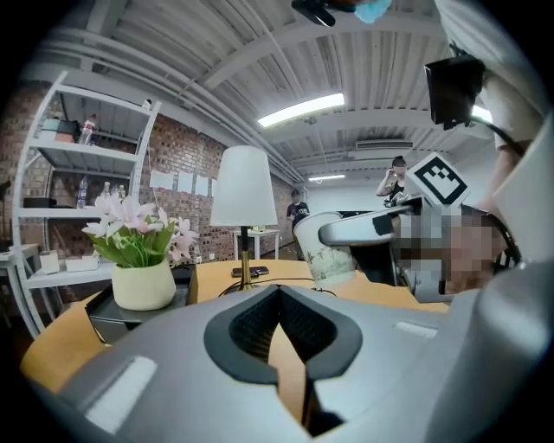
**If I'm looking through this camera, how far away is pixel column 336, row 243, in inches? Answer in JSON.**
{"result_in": 5}

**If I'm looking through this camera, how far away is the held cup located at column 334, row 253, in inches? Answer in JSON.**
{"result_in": 5}

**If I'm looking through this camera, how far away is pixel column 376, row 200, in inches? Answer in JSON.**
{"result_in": 159}

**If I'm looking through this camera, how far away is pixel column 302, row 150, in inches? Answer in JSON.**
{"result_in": 133}

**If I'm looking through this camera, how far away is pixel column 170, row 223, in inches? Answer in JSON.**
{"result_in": 8}

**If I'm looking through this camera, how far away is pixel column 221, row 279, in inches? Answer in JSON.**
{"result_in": 17}

